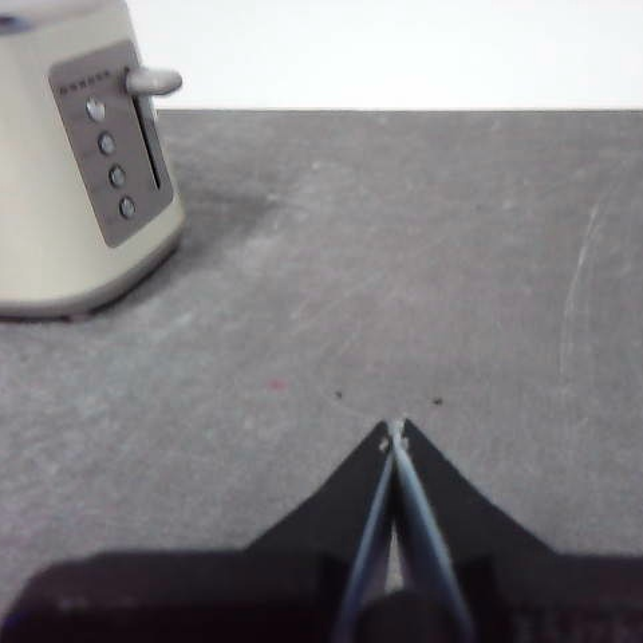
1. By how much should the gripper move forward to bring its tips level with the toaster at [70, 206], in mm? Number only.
244
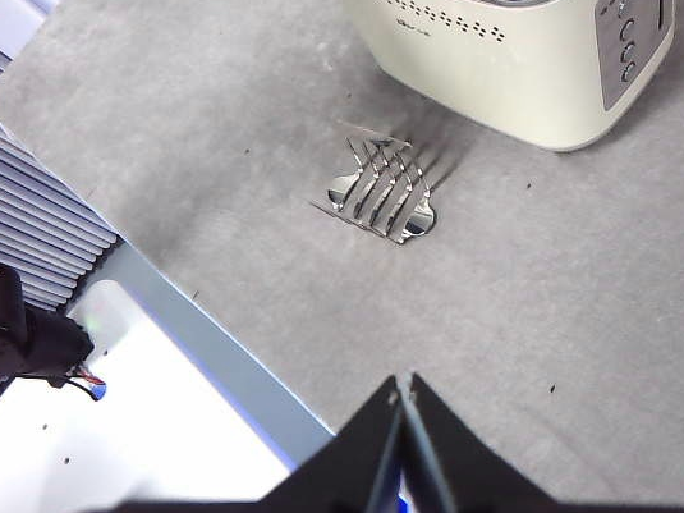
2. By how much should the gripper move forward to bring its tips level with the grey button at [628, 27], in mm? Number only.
288
